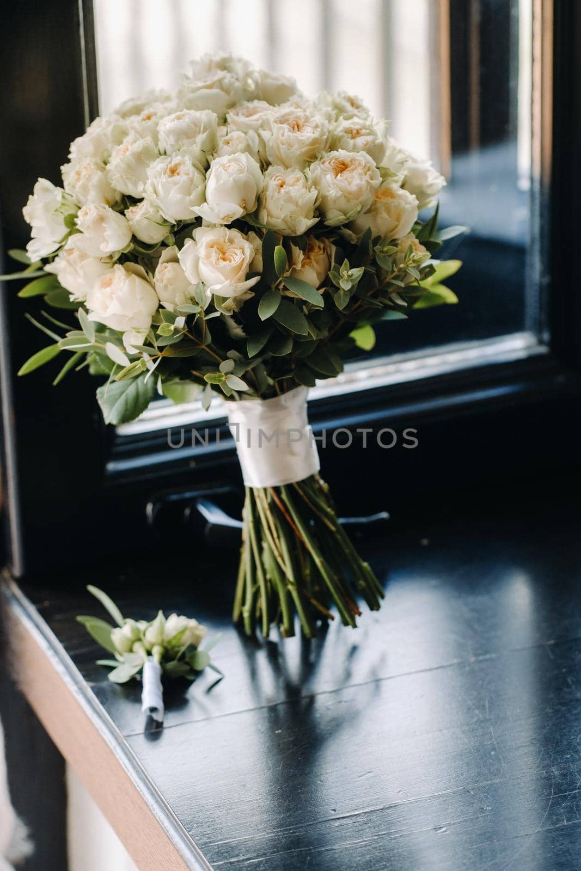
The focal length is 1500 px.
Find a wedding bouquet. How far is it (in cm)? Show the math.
Position in the image: (240, 291)
Endpoints: (193, 65), (310, 635)
Apparent span = √((310 − 193)² + (635 − 65)²) = 582 px
Real span ≈ 34.4 cm
Depth = focal length × real span / apparent span = 1500 × 34.4 / 582 = 88.7 cm
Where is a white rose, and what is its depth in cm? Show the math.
Position in the image: (219, 259)
Endpoints: (185, 243), (258, 278)
Apparent span = √((258 − 185)² + (278 − 243)²) = 81 px
Real span ≈ 4.6 cm
Depth = focal length × real span / apparent span = 1500 × 4.6 / 81 = 85.2 cm
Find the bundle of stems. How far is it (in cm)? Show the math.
Position in the image: (298, 562)
Endpoints: (277, 487), (313, 633)
Apparent span = √((313 − 277)² + (633 − 487)²) = 150 px
Real span ≈ 9.9 cm
Depth = focal length × real span / apparent span = 1500 × 9.9 / 150 = 99.0 cm
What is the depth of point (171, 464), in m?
1.119
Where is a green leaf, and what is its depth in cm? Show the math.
Position in the image: (124, 399)
Endpoints: (101, 410), (154, 384)
Apparent span = √((154 − 101)² + (410 − 384)²) = 59 px
Real span ≈ 3.6 cm
Depth = focal length × real span / apparent span = 1500 × 3.6 / 59 = 91.5 cm
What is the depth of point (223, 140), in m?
0.865
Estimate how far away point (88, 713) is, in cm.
92.9
